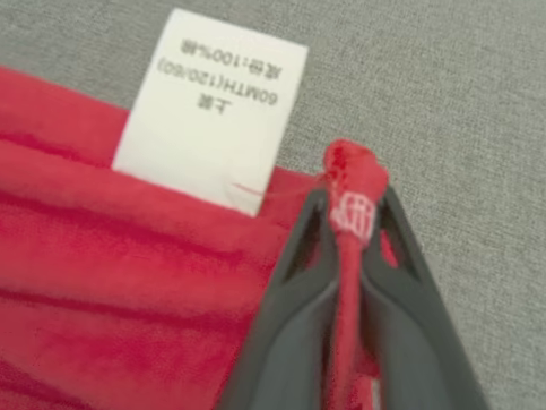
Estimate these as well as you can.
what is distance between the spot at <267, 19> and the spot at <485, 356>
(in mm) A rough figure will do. 148
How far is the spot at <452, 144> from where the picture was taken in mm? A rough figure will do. 198
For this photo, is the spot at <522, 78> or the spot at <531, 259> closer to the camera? spot at <531, 259>
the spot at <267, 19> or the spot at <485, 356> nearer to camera spot at <485, 356>
